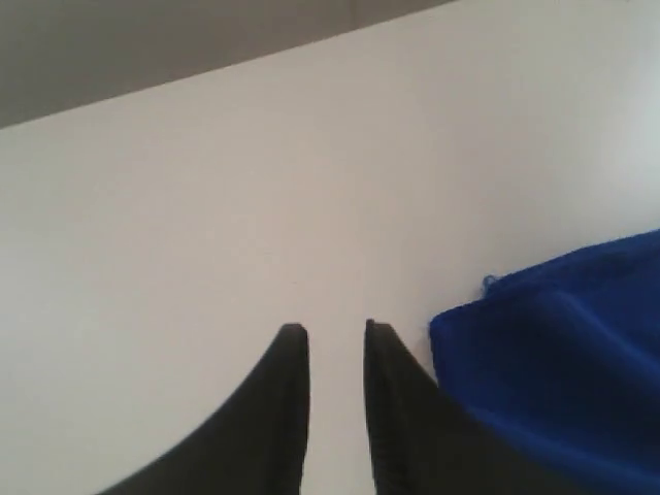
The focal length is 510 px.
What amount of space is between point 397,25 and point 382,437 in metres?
0.31

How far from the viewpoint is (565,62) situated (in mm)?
311

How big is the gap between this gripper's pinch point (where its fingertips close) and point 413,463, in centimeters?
5.6

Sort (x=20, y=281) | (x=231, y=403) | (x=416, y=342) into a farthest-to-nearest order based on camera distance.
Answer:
(x=20, y=281), (x=416, y=342), (x=231, y=403)

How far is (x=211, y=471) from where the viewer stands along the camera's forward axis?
63 mm

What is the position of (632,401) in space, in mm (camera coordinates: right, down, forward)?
(128, 75, 216)

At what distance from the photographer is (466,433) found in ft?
0.24

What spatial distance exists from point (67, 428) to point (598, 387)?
245 mm

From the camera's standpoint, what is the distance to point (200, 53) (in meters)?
0.39

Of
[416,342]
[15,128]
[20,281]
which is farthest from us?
[15,128]

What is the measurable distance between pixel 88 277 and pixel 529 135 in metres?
0.26

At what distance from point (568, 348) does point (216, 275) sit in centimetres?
17.7

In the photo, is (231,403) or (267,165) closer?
(231,403)

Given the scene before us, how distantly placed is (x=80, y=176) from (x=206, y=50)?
13.9 cm

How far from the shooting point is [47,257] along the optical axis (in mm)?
297

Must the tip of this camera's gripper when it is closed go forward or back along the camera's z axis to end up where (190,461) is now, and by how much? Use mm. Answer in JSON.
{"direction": "back", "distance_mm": 54}

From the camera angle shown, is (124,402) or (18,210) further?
(18,210)

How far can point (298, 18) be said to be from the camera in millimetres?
384

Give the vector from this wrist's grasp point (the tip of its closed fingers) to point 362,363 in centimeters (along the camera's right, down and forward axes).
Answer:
(1.5, 3.4, 12.3)

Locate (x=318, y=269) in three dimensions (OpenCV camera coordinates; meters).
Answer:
(-0.006, 0.024, 0.269)

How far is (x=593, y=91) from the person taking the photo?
11.76 inches

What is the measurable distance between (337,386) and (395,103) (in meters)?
0.17

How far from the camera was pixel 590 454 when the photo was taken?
0.694ft

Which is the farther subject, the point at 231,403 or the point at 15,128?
the point at 15,128

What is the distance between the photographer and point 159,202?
11.97 inches

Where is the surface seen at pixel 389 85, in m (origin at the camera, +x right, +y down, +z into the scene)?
(0.039, -0.089, 0.322)

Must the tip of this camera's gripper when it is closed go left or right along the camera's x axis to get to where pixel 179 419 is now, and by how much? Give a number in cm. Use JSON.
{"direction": "left", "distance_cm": 7.2}
